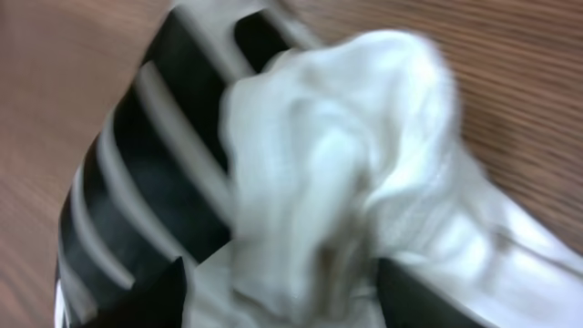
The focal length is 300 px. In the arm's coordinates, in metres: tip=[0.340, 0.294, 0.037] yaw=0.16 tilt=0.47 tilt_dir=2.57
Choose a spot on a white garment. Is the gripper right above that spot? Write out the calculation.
White garment: pixel (363, 187)
Going straight down, the gripper lands at: (287, 271)
Offset right in the picture: about 0.020 m
Offset up in the picture: about 0.025 m
Picture right, in the arm's axes = (cos(yaw), sin(yaw)) = (cos(0.16), sin(0.16)) = (0.987, 0.159)
Picture up, in the arm's axes = (-sin(yaw), cos(yaw)) = (-0.159, 0.987)
Move = offset right * picture right + offset up * picture up = 0.020 * (0.987, 0.159) + 0.025 * (-0.159, 0.987) = (0.016, 0.028) m
New position = tip + move = (0.340, 0.294) + (0.016, 0.028) = (0.356, 0.322) m
Length of the move = sqrt(0.016^2 + 0.028^2) = 0.032 m
Lined up (within 0.02 m)? 0.032 >= 0.02, so no
